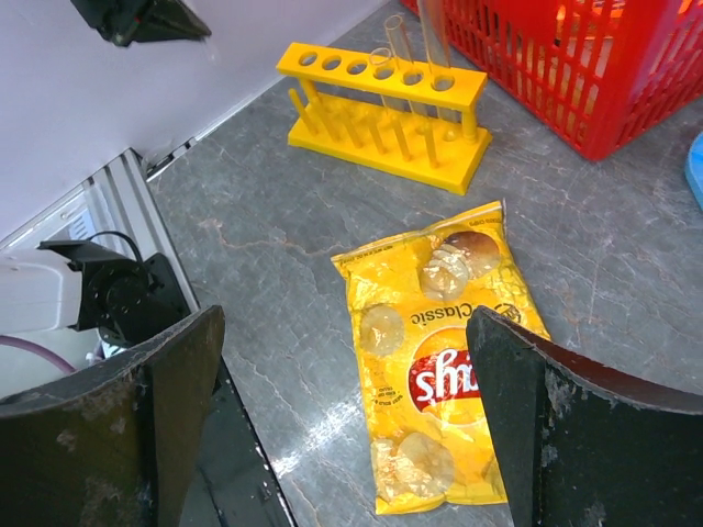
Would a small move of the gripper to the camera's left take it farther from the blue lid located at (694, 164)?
Yes.
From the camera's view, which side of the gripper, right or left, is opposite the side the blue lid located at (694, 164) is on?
Left.
